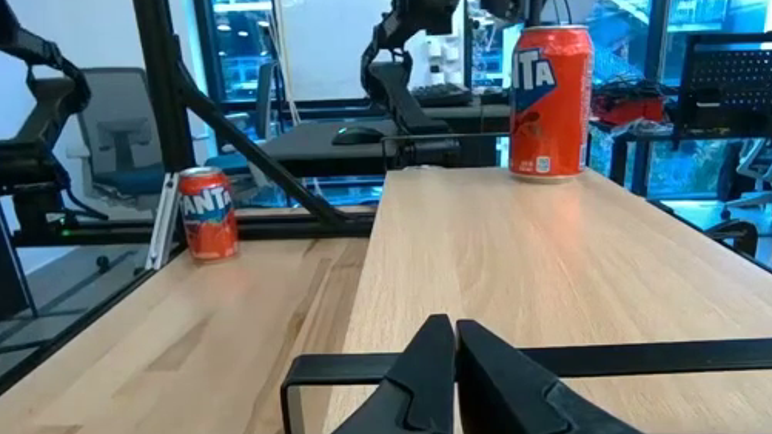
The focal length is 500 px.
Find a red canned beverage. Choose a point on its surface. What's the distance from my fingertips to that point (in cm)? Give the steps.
Where the fingertips would meet: pixel (464, 336), depth ≈ 10.9 cm
Red canned beverage: pixel (552, 56), depth ≈ 38.3 cm
Ahead = object depth − fingertip depth = 38.3 − 10.9 = 27.4 cm
Right of the fingertips ≈ 9.5 cm
Down from the fingertips ≈ -17.0 cm
Total distance = √(ahead² + right² + down²) = √(27.4² + 9.5² + (-17.0)²) = 33.6 cm
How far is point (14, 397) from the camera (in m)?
0.404
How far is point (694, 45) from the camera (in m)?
1.835
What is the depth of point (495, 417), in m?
0.072
